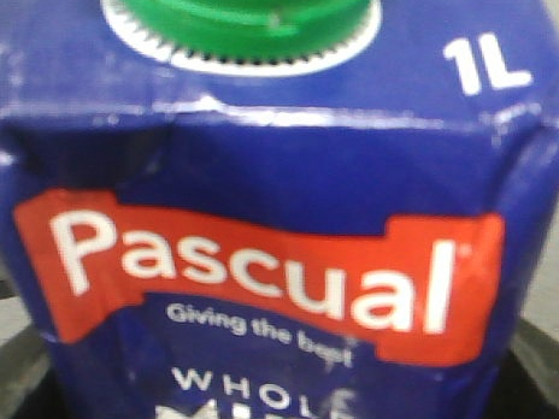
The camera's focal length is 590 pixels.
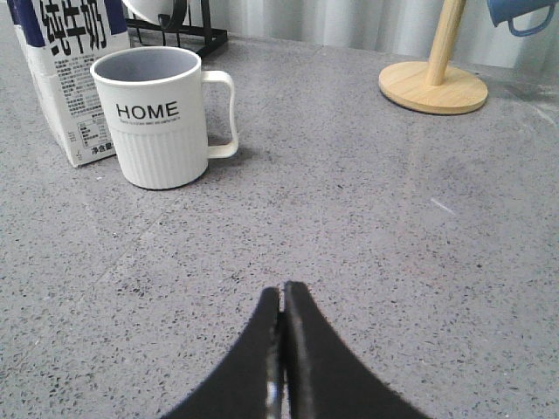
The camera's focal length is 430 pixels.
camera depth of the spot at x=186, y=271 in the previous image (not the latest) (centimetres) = 6.7
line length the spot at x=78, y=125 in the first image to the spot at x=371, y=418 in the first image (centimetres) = 5.2
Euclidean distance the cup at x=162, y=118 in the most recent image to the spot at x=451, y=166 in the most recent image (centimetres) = 25.5
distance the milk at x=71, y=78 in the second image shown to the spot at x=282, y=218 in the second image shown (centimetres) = 20.0
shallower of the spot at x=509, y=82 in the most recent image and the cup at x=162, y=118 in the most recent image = cup at x=162, y=118 in the most recent image
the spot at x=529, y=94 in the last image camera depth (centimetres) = 51.4
